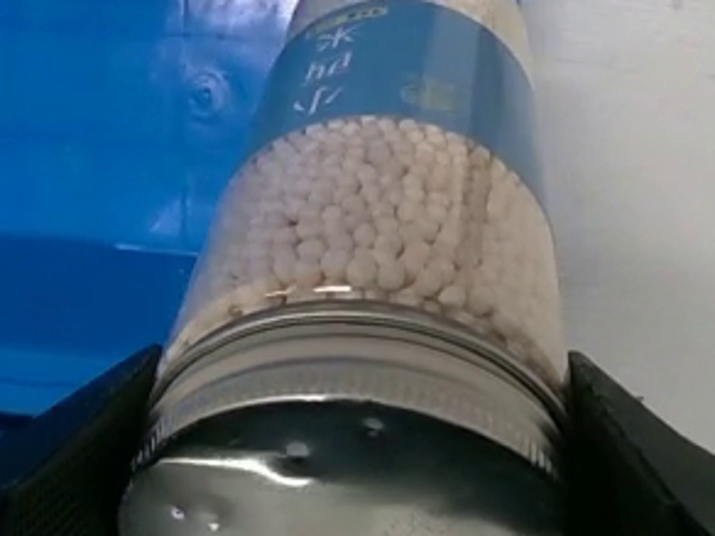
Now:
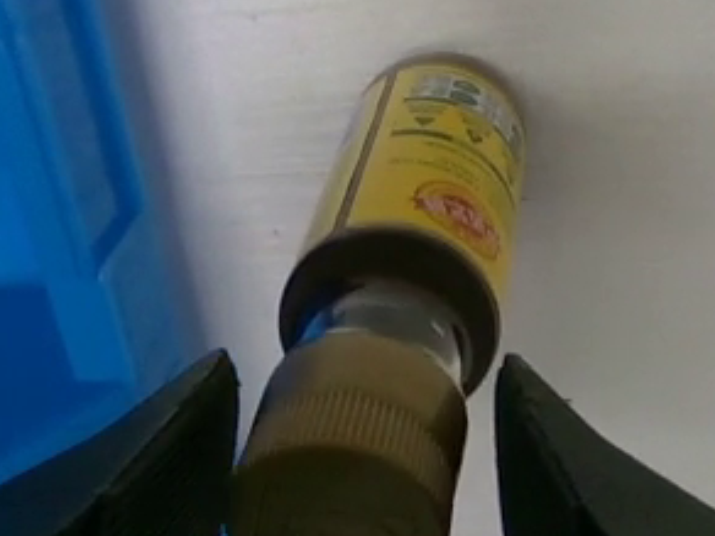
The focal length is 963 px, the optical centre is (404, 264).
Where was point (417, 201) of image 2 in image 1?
out of view
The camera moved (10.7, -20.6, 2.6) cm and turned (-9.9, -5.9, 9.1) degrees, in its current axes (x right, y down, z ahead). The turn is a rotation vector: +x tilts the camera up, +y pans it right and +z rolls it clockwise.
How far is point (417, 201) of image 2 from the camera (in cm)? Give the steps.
Match in image 1: out of view, so can't triangulate
Depth by eye ≈ 17.2 cm
